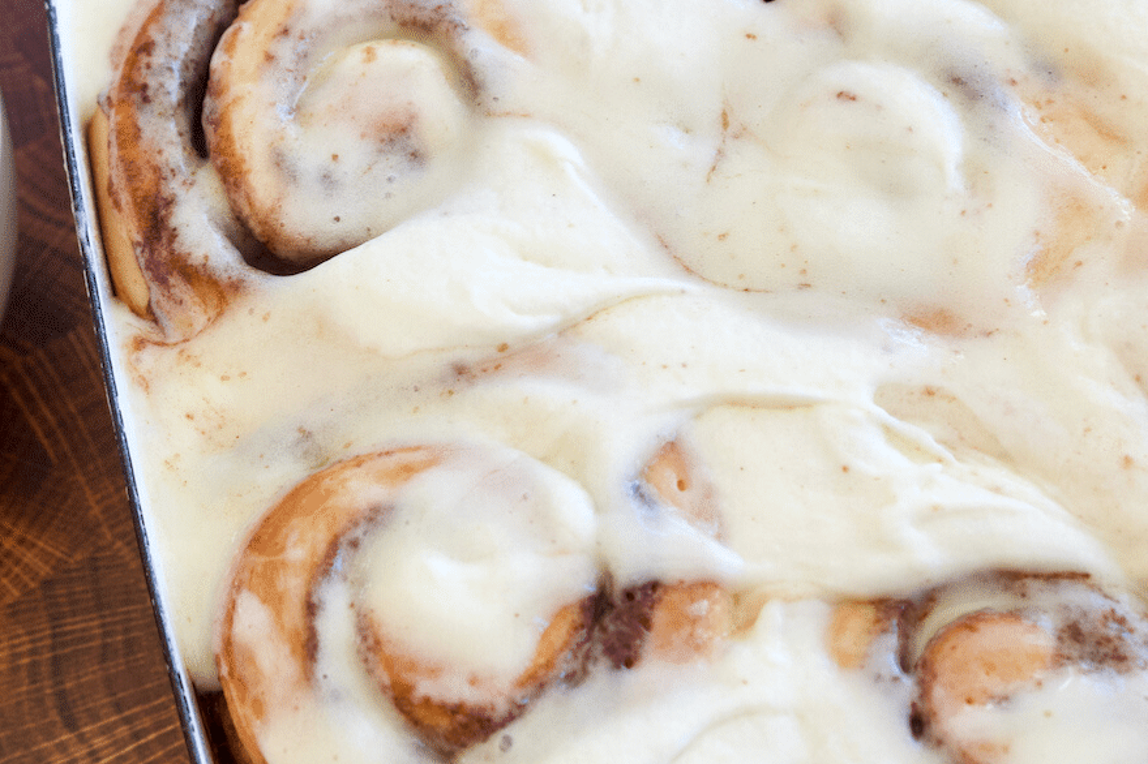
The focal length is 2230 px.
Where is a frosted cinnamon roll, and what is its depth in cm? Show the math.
Location: (411, 636)
Opposite edges: (241, 763), (590, 505)
Size in pixels = sqrt((590 - 241)**2 + (763 - 505)**2) = 434 px
Real size ~ 7.0 cm
Depth = focal length * real size / size in pixels = 2230 * 7.0 / 434 = 36.0 cm
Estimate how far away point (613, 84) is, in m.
0.404
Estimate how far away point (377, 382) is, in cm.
38.8
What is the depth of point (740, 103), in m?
0.404
